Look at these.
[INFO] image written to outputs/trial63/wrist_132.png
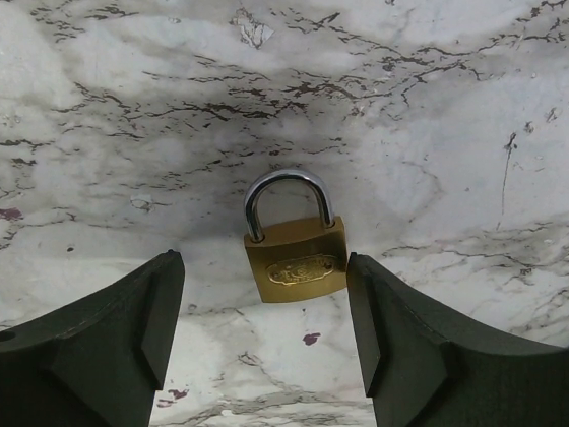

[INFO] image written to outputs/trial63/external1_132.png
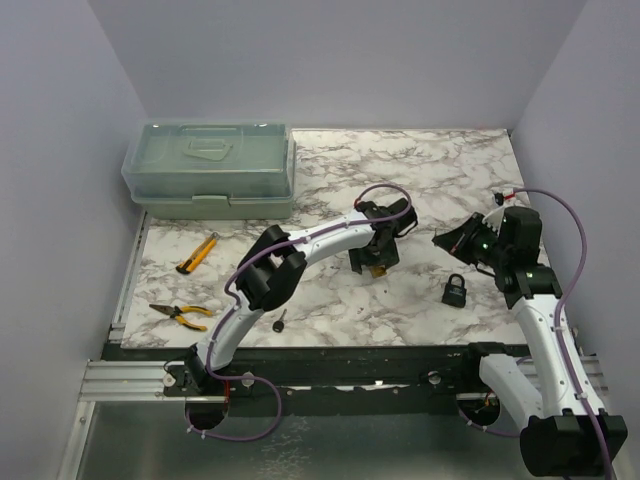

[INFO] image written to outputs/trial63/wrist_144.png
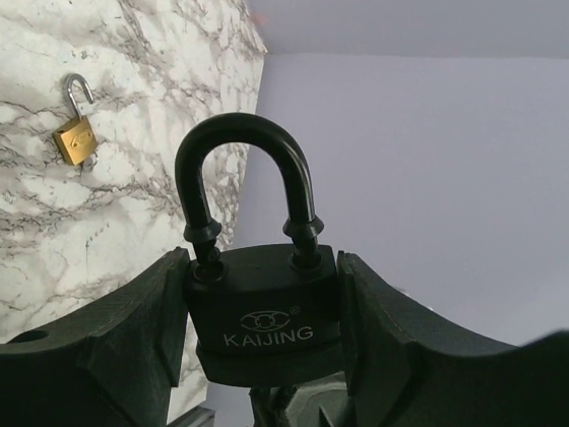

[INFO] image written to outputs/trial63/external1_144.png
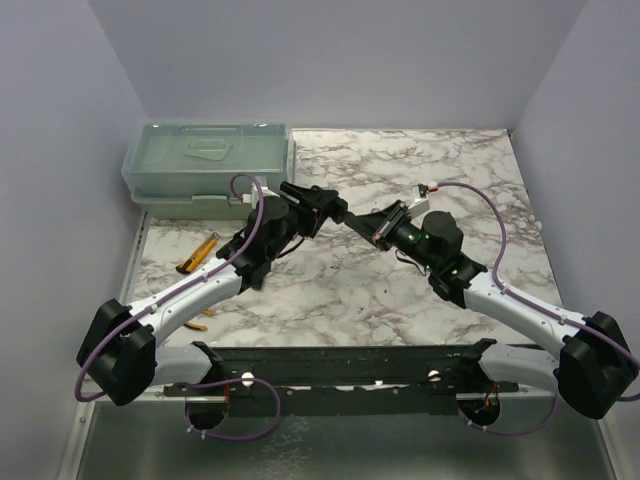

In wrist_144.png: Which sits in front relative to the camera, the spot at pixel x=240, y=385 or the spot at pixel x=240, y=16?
spot at pixel x=240, y=385
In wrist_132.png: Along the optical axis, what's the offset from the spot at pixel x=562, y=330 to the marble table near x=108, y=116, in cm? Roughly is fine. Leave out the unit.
-9
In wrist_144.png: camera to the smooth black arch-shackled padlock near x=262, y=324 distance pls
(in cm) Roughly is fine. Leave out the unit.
13
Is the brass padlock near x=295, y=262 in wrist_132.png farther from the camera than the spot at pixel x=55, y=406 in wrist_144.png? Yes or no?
yes
